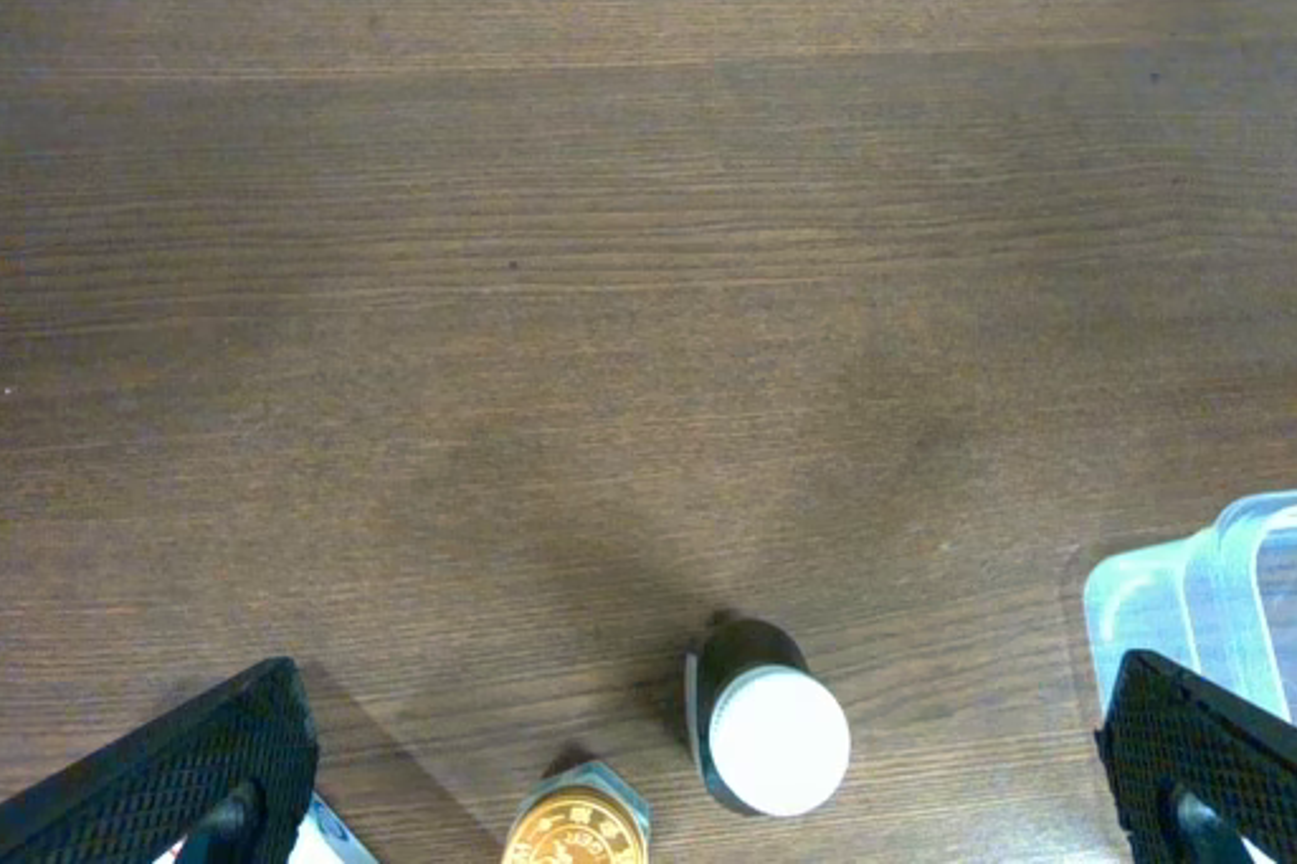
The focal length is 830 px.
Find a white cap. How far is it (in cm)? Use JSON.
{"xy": [778, 725], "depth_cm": 18.0}
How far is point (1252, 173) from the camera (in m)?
0.362
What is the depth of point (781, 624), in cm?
29.4
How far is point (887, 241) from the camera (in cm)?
33.9
